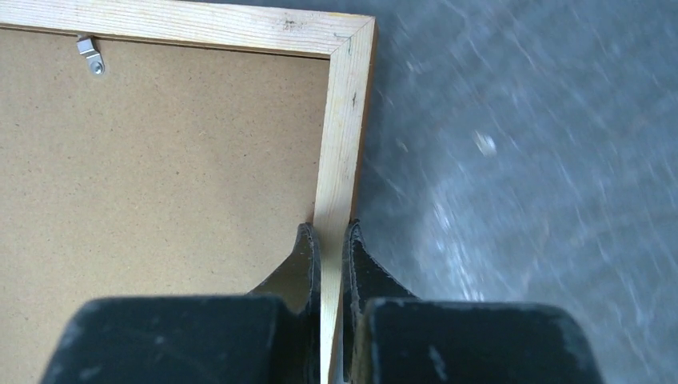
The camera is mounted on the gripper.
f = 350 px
[request] The surface at column 373, row 70 — depth?
(A) 16.6 inches (B) 5.6 inches (C) 9.6 inches (D) 3.2 inches
[reply] (B)
[request] The surface at column 396, row 214 — depth?
(A) 3.3 inches (B) 6.2 inches
[reply] (B)
[request] The surface at column 50, row 47 — depth?
(A) 6.0 inches (B) 3.6 inches (C) 10.2 inches (D) 17.2 inches
[reply] (A)
[request] The surface at column 73, row 149 — depth?
(A) 6.3 inches (B) 3.7 inches (C) 10.8 inches (D) 2.2 inches
[reply] (A)
[request] The surface at column 611, row 356 — depth?
(A) 28.7 inches (B) 62.6 inches (C) 13.1 inches (D) 6.0 inches
[reply] (D)
[request] The surface at column 421, row 82 — depth?
(A) 8.7 inches (B) 5.7 inches
[reply] (B)
